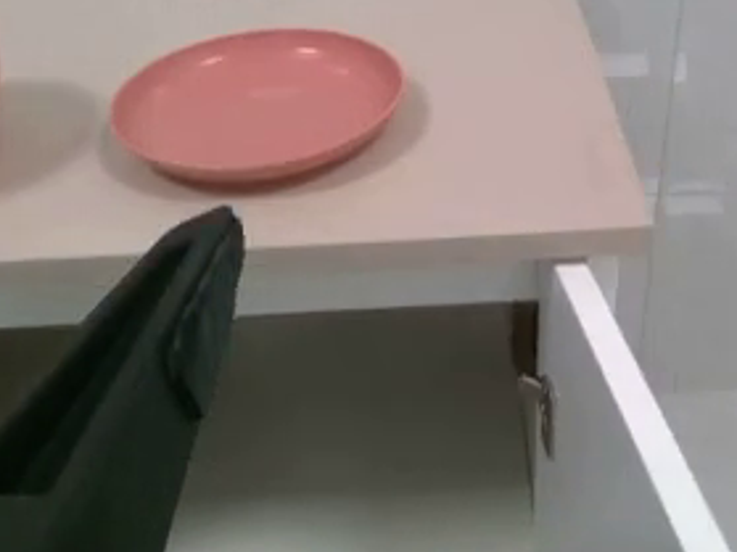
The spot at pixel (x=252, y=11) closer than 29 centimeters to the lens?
no
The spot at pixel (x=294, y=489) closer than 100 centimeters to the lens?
yes
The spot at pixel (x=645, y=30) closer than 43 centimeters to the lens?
no
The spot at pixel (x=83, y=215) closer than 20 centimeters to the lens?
no
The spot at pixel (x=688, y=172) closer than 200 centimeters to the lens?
yes
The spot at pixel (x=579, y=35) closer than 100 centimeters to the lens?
yes
